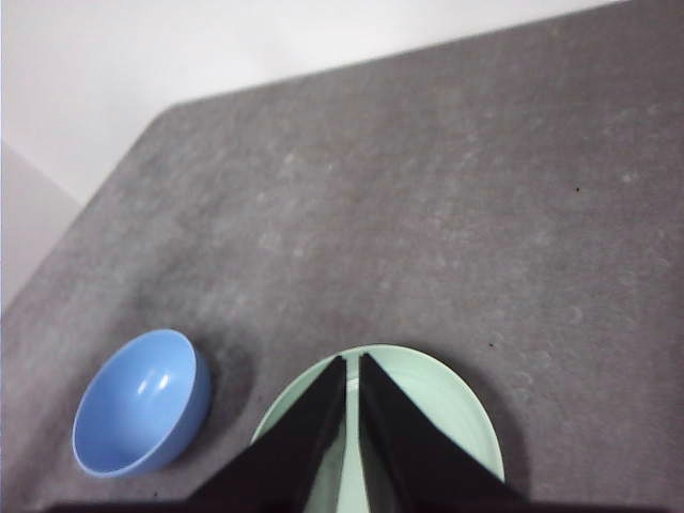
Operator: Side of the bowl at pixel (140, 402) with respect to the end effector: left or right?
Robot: The side of the gripper that the bowl at pixel (140, 402) is on is the left.
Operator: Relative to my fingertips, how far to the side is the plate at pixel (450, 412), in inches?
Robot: With respect to the gripper tips, the lateral displacement of the plate at pixel (450, 412) is 2.8 in to the right.
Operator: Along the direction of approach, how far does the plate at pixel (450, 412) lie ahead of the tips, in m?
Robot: The fingertips would draw level with the plate at pixel (450, 412) after a forward move of 0.180 m.
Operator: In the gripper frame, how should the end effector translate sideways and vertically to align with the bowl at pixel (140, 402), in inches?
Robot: In the gripper's frame, pointing the fingers straight at the bowl at pixel (140, 402) calls for a shift of 8.3 in to the left and 9.5 in down.
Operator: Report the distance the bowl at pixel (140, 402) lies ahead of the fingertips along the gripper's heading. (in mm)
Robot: Along the tool axis, the bowl at pixel (140, 402) sits beyond the tool tip by 297 mm.
